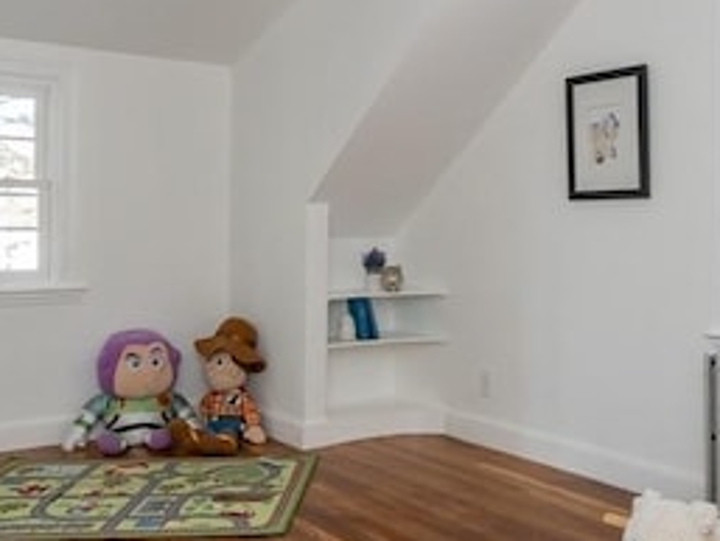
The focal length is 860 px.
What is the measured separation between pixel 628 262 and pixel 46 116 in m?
2.89

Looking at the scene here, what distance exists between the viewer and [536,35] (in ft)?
11.8

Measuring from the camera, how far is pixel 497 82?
3.80 metres

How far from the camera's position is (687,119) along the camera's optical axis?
3.05 metres

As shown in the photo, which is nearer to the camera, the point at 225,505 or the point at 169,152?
the point at 225,505

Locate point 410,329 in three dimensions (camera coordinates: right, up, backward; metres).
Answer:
(0.29, -0.31, -4.59)

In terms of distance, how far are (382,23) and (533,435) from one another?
1.92 meters

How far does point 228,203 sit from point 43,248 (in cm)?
93

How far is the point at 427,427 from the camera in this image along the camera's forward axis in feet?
14.5

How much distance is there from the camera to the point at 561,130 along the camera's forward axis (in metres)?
3.61

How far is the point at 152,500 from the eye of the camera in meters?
3.48

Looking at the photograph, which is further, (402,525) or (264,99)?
(264,99)

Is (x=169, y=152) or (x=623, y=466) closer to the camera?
(x=623, y=466)

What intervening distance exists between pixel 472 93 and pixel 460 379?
142cm

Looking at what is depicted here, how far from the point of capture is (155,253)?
4.65m

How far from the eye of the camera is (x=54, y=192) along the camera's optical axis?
14.5 feet

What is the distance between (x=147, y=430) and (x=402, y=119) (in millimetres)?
1886

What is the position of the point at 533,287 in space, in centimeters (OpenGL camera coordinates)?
(79, -7, -380)

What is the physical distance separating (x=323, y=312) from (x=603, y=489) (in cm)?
156

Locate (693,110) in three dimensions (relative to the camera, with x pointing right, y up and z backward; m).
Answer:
(1.24, 0.59, -3.03)

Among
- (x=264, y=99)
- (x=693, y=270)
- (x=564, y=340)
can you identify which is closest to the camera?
(x=693, y=270)

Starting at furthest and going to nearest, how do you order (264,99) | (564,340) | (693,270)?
(264,99), (564,340), (693,270)

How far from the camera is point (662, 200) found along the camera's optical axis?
3171mm
